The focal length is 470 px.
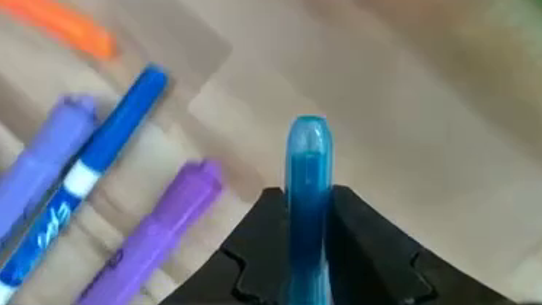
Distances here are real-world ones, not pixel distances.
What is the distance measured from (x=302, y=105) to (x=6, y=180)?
0.389ft

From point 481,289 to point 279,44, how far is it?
0.442ft

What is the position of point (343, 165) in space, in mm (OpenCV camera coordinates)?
(28, 5, 184)

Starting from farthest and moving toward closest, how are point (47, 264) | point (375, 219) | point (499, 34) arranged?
point (47, 264), point (499, 34), point (375, 219)

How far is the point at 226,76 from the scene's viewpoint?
0.184 metres

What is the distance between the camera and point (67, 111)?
17.7 cm

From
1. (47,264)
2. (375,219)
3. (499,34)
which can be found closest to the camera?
(375,219)

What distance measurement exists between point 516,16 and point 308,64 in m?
0.079

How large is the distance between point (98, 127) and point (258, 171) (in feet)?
0.214

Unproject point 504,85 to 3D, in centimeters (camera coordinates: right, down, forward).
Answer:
(8.8, -2.5, 17.6)

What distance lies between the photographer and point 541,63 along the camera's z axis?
0.570 ft

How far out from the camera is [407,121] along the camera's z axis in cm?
18.0

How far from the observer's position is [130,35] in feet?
0.610

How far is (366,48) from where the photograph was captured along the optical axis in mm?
179

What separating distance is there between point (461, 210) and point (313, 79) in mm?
76

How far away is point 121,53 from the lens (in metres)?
0.187

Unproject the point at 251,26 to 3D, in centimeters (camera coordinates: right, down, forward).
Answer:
(-0.8, -4.9, 18.2)

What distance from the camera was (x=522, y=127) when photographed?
0.177 m

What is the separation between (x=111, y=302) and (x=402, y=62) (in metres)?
0.145

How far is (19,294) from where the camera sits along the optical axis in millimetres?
201

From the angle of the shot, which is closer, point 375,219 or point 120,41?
point 375,219

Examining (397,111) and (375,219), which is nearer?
(375,219)
